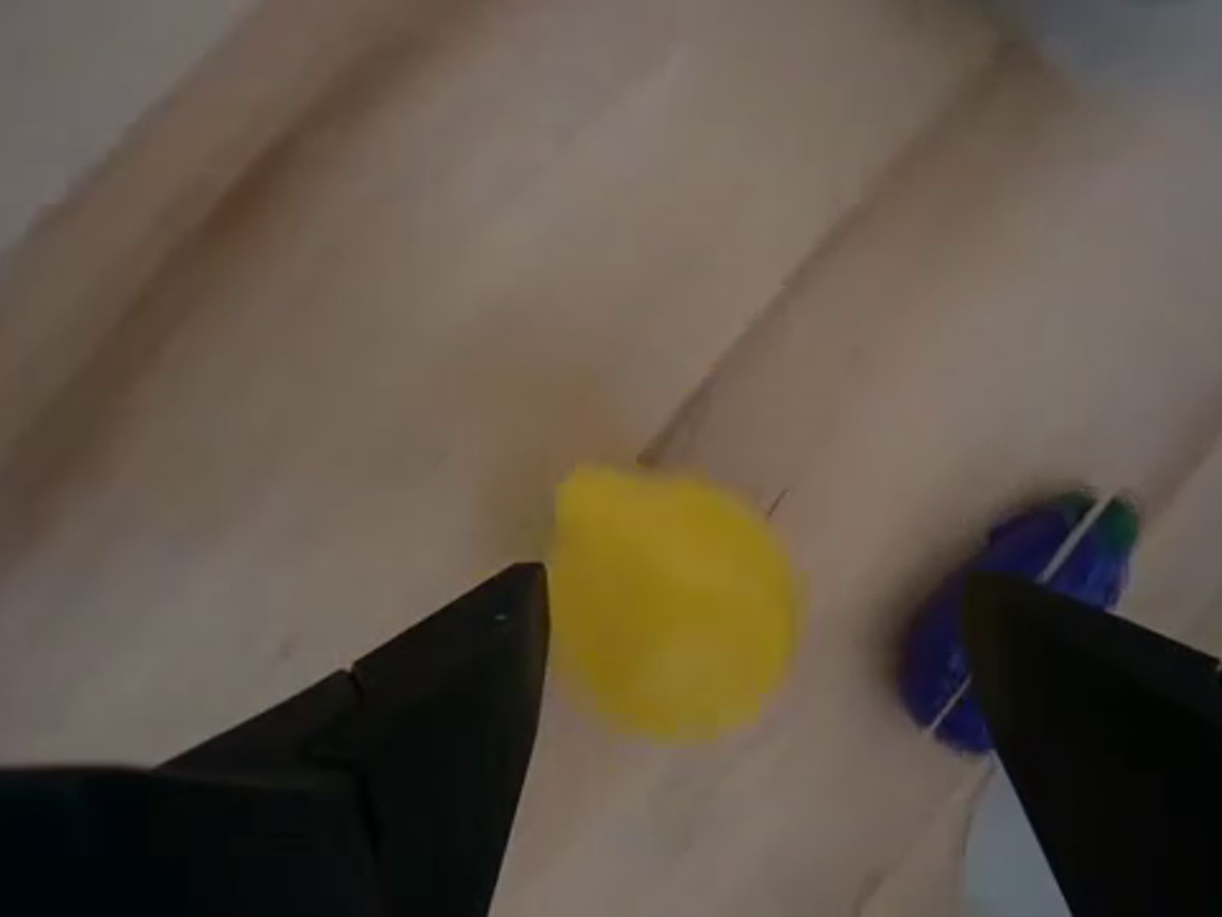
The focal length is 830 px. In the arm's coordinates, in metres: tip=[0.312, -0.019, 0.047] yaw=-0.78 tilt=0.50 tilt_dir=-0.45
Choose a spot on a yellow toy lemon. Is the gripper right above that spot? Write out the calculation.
Yellow toy lemon: at (668, 564)
Going straight down, the gripper lands at: (627, 533)
Gap right in the image ≈ 0.006 m
Gap up in the image ≈ -0.006 m
Image right, in the arm's axes = (cos(yaw), sin(yaw)) = (cos(-0.78), sin(-0.78)) = (0.711, -0.703)
Image up, in the arm's axes = (-sin(yaw), cos(yaw)) = (0.703, 0.711)
Move = gap right × image right + gap up × image up = 0.006 × (0.711, -0.703) + (-0.006) × (0.703, 0.711) = (0.000, -0.008) m
Goal = tip + move = (0.312, -0.019) + (0.000, -0.008) = (0.312, -0.027) m
Distance to move = √(0.000² + (-0.008)²) = 0.008 m
Lined up (within 0.02 m)? 0.008 < 0.02, so yes
